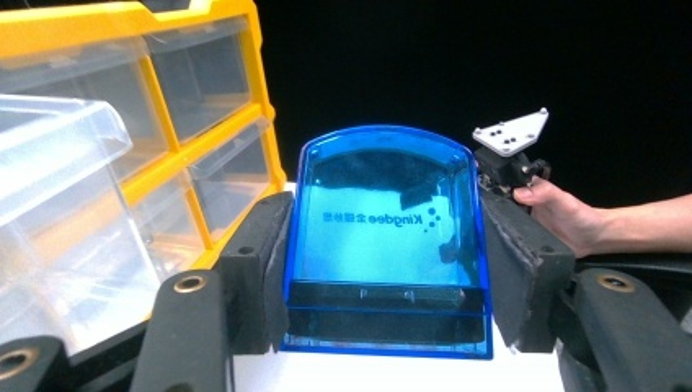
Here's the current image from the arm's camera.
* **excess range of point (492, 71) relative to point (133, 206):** 39 cm.
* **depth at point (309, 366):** 35 cm.
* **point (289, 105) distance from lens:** 74 cm.
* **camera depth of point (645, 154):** 63 cm.
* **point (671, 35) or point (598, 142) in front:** Point (671, 35).
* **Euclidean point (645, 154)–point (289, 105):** 67 cm.
